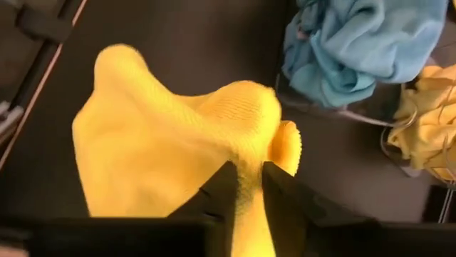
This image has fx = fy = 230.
1. From the tips of the fingers, how far forward along the approach axis is the yellow towel near (171, 154) in mm? A rough figure will do. Just the number.
9
2. Which side of the fingers is the yellow towel near (171, 154) on, and how far over in mm? A rough figure will do. Just the number. Use signs: + is right.
-39
